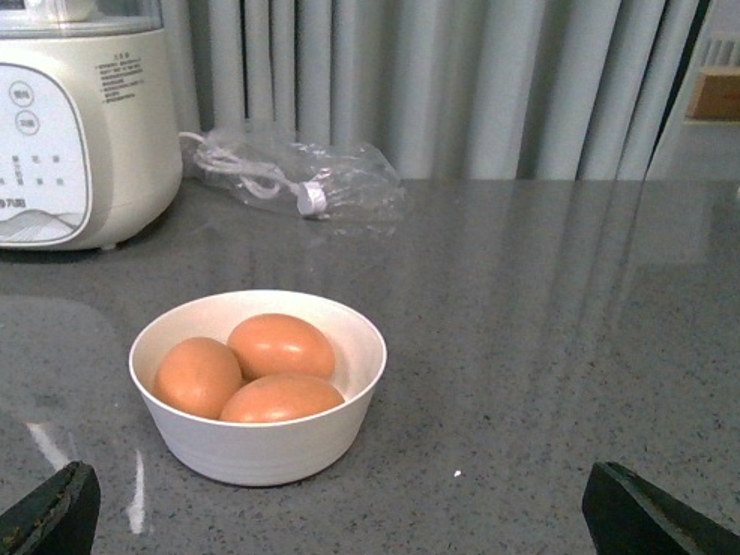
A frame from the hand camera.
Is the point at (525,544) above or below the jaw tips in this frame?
below
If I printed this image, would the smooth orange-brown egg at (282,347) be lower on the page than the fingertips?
no
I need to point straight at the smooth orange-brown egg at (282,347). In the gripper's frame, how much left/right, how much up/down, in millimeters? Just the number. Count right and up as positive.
(-8, -80)
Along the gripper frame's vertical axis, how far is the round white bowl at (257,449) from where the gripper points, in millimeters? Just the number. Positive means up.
-86
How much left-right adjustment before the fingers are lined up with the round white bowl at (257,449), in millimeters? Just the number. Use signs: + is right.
-18
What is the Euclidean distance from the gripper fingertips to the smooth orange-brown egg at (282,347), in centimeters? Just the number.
19.7
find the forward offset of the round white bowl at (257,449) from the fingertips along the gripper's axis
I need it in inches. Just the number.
4.3
